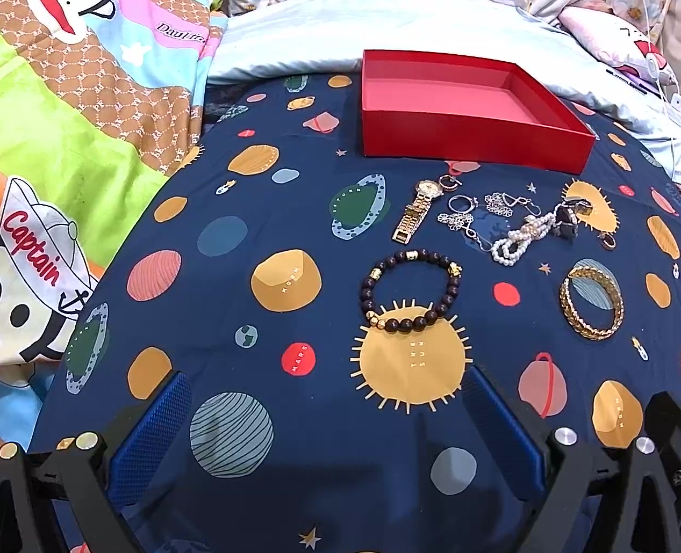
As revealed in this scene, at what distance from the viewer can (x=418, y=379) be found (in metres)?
0.169

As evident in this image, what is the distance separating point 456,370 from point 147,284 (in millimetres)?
219

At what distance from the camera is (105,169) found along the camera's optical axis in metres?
0.289

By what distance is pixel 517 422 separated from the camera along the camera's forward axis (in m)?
0.075

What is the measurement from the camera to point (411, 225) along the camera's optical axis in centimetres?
23.7

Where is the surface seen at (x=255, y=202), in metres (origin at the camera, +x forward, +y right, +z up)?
(0.265, -0.070, 0.062)

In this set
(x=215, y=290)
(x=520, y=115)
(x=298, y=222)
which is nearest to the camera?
(x=215, y=290)

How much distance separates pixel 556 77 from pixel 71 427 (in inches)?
29.80

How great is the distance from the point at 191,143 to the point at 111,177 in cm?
12.9

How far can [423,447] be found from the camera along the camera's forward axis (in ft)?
0.480

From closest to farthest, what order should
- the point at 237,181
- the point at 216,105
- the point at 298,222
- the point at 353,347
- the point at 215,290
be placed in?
the point at 353,347
the point at 215,290
the point at 298,222
the point at 237,181
the point at 216,105

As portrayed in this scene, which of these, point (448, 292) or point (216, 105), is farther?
point (216, 105)

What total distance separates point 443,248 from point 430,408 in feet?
0.371

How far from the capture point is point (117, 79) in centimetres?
33.2

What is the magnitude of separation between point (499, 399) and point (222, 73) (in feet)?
1.801

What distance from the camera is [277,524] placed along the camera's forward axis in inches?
4.86

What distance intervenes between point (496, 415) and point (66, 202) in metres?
0.375

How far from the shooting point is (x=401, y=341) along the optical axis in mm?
184

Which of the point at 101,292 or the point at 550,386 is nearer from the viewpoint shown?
the point at 550,386

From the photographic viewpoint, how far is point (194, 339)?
188 millimetres

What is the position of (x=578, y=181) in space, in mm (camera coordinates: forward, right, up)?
(264, 244, 95)

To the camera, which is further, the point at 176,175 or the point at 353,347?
the point at 176,175

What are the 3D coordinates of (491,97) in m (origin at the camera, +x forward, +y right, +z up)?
(0.386, 0.218, 0.252)
